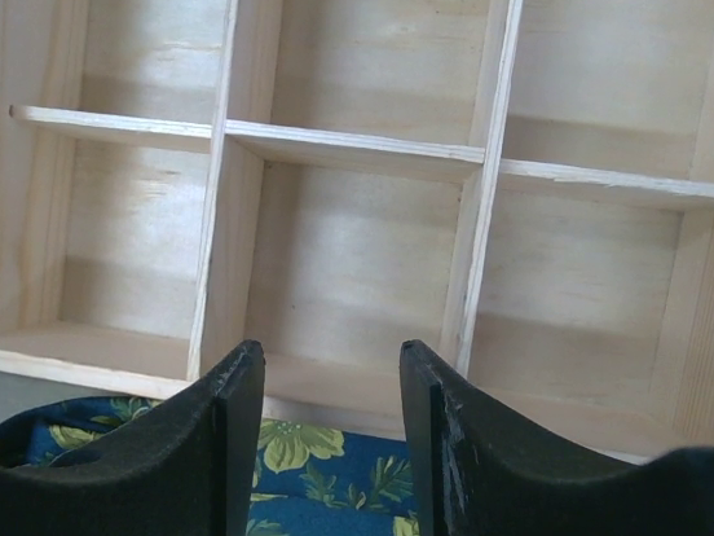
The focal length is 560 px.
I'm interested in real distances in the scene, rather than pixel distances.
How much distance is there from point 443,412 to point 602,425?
4.05 inches

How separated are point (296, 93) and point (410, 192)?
0.055 m

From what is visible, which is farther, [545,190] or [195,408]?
[545,190]

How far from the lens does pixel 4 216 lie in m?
0.176

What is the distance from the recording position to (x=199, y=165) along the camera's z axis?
209mm

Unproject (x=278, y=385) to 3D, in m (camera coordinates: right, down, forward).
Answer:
(-0.024, 0.035, 0.168)

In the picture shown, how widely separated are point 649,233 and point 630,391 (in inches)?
2.19

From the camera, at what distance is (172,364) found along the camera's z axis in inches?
6.85

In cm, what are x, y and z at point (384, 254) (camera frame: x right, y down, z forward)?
(1.0, -0.5, 20.3)

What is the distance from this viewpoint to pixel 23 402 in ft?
0.716

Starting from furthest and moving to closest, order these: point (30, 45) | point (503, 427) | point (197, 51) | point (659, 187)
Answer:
point (197, 51) > point (30, 45) > point (659, 187) > point (503, 427)

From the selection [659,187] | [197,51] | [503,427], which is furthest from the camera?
[197,51]

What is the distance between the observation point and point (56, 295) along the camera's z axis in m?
0.210

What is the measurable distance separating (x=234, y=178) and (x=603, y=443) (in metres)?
0.130

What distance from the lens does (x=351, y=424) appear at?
156mm

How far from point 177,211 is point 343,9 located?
0.310 ft

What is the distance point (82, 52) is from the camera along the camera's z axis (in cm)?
20.8

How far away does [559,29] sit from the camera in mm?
198

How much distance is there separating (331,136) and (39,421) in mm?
148

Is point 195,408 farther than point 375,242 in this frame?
No

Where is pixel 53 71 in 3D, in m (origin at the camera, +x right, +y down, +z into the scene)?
(-0.106, -0.068, 0.194)

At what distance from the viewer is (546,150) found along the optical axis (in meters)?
0.199
